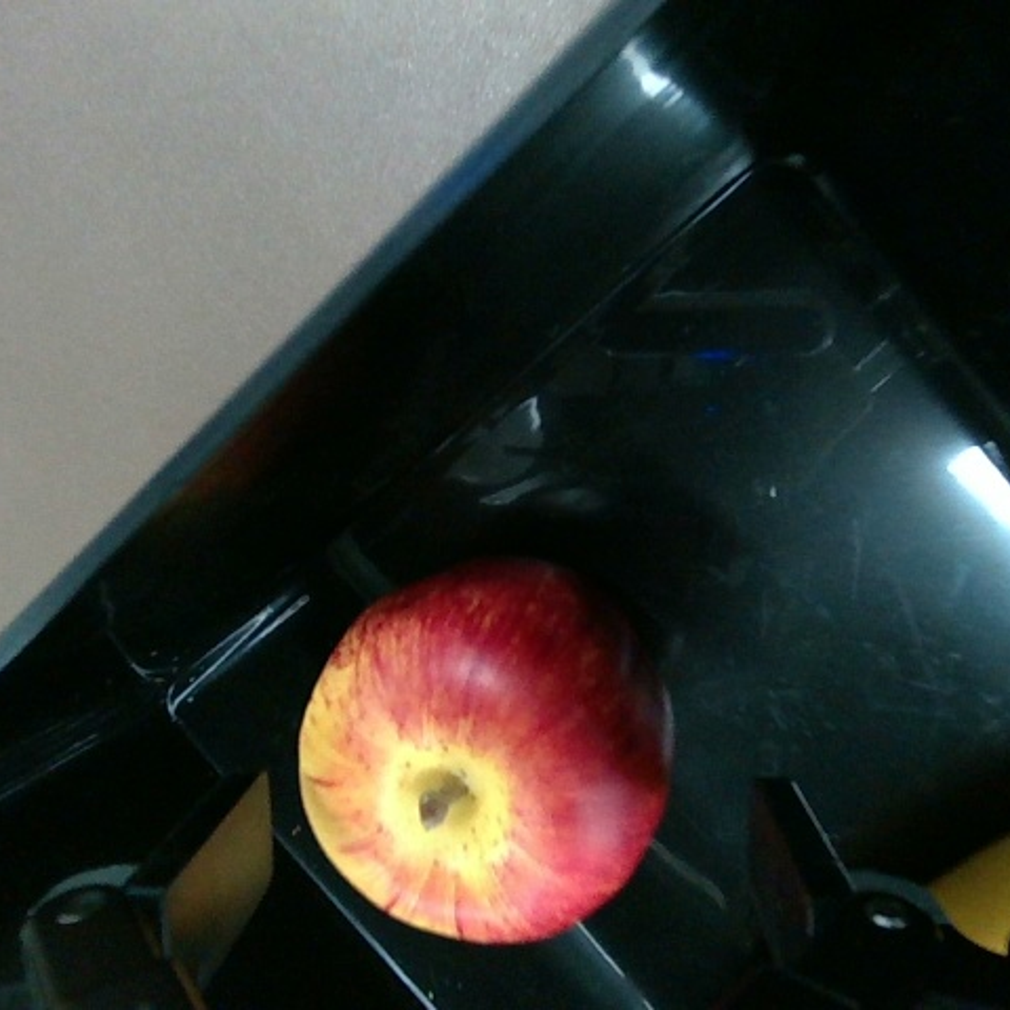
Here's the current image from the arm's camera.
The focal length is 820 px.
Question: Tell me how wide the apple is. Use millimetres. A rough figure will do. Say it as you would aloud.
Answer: seventy millimetres

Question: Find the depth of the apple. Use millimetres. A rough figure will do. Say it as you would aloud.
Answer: one hundred thirty-nine millimetres

